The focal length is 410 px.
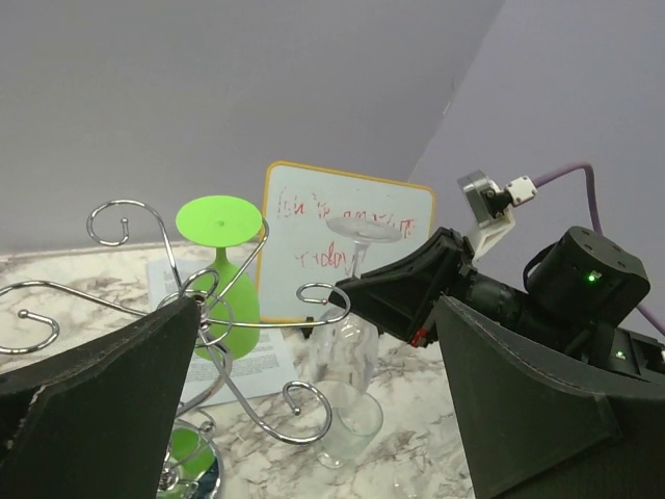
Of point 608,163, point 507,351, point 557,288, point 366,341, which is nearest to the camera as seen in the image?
point 507,351

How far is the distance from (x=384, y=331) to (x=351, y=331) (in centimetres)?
3.3

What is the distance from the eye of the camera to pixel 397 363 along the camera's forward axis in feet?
2.54

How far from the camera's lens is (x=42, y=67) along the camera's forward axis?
51.1 centimetres

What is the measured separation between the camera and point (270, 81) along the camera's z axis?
68.1cm

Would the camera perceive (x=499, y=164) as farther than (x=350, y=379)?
Yes

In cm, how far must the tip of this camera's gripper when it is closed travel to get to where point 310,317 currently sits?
60.3

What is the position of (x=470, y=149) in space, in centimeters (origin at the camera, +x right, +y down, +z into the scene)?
(30.4, -23.9, 92.1)

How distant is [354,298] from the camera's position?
378 millimetres

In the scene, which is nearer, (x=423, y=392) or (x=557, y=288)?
(x=557, y=288)

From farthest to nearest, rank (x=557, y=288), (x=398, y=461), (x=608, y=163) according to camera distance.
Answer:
(x=608, y=163), (x=398, y=461), (x=557, y=288)

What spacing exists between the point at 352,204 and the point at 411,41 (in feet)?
1.09

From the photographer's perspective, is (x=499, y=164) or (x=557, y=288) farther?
(x=499, y=164)

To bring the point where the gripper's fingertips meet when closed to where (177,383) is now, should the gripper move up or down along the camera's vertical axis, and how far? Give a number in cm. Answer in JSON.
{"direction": "down", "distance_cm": 2.2}

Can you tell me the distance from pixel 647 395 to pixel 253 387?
2.061ft

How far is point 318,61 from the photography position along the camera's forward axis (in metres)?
0.70

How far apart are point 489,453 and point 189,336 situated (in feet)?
0.33

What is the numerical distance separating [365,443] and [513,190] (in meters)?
0.38

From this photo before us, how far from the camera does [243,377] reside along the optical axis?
0.64 meters

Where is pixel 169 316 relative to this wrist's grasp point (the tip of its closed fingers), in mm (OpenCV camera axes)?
(-44, 0, -25)

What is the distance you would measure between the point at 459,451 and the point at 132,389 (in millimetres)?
694

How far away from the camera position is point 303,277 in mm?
733

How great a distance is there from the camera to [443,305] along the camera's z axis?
14.3cm

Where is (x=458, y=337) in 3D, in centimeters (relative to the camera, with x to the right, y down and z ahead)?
(3.7, 2.5, 12.4)

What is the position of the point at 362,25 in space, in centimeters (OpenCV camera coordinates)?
(4.5, -39.1, 69.0)

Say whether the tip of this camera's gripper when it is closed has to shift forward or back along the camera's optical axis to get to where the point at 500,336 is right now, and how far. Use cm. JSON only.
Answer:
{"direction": "back", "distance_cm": 4.5}

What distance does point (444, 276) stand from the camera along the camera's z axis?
0.34 m
